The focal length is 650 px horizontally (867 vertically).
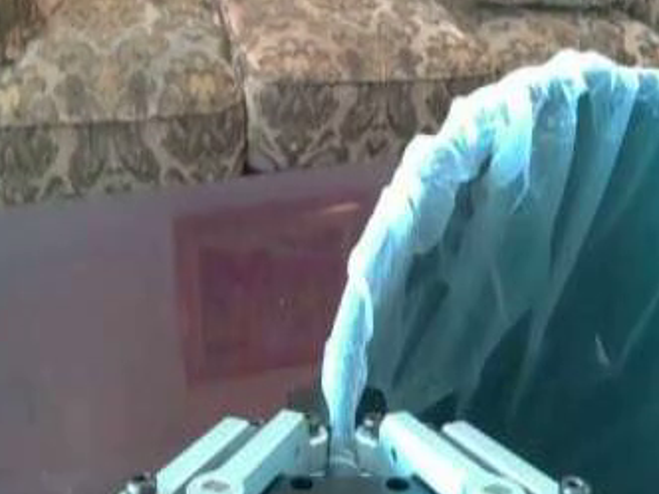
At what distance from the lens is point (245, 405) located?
63.3 cm

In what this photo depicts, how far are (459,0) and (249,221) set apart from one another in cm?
100.9

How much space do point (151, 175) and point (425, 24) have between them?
67.0 cm

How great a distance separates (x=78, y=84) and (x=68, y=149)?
3.77 inches

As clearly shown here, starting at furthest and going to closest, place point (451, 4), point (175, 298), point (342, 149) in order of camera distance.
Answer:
point (451, 4), point (342, 149), point (175, 298)

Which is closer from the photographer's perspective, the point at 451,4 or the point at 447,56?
the point at 447,56

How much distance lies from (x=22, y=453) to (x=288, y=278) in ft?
1.063

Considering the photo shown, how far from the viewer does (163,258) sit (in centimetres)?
78.6

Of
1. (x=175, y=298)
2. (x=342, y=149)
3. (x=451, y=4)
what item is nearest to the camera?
(x=175, y=298)

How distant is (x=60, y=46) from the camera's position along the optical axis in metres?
1.253

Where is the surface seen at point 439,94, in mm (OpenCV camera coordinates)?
(231, -245, 1360)

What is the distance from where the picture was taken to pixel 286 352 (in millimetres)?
687

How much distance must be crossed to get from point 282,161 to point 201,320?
2.087ft

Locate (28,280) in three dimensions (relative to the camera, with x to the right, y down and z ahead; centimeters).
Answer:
(-35.1, 2.9, 73.9)

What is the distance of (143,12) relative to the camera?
1.397 m

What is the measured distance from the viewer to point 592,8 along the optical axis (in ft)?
5.239

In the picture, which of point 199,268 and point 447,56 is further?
point 447,56

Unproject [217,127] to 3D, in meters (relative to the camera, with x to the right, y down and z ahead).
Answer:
(-0.224, -0.179, 1.261)

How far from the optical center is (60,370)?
64.4 centimetres

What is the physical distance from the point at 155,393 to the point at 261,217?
28.1 cm

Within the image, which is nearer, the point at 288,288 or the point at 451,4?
the point at 288,288

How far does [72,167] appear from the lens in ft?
3.956

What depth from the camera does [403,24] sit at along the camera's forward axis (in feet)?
4.741
